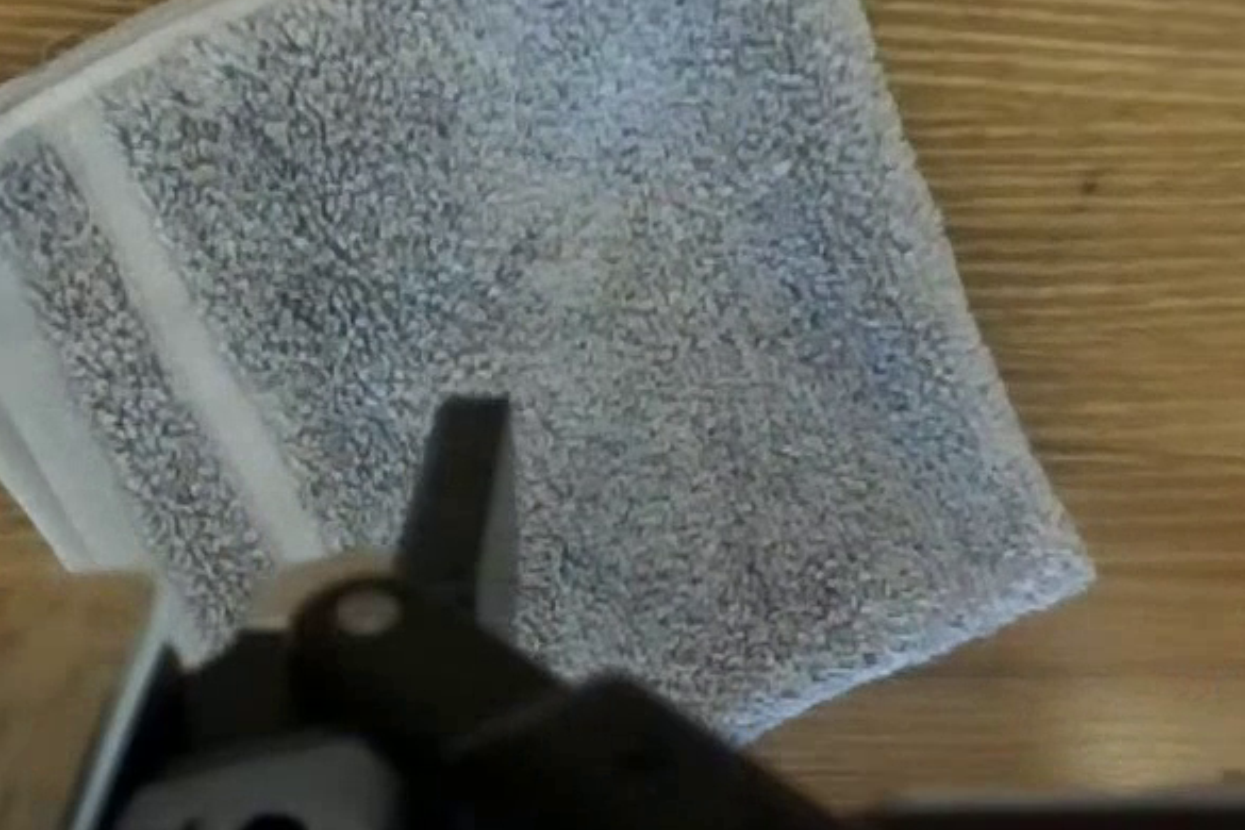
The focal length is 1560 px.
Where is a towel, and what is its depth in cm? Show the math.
Position in the image: (494, 152)
Endpoints: (49, 540), (916, 170)
Size in the image = √((916 - 49)² + (540 - 170)²) = 943 px
Real size ≈ 18.0 cm
Depth = focal length × real size / size in the image = 1560 × 18.0 / 943 = 29.8 cm
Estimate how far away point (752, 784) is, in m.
0.09
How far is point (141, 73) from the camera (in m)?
0.28
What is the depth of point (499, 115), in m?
0.28
